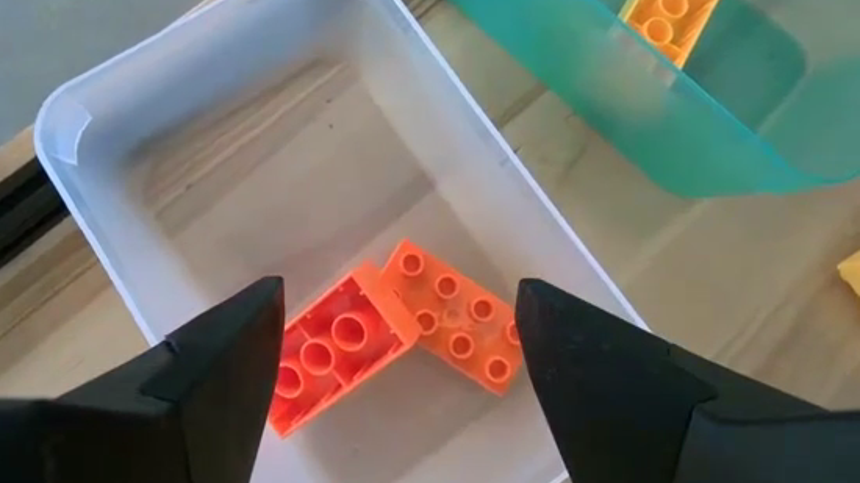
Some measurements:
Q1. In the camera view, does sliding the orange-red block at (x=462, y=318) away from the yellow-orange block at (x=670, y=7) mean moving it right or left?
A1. left

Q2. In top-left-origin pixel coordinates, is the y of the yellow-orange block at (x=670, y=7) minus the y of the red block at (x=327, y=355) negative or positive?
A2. negative

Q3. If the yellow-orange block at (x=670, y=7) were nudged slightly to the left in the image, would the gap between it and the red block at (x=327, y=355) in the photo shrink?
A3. yes

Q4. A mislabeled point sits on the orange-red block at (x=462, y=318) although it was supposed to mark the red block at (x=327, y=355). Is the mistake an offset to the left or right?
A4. right

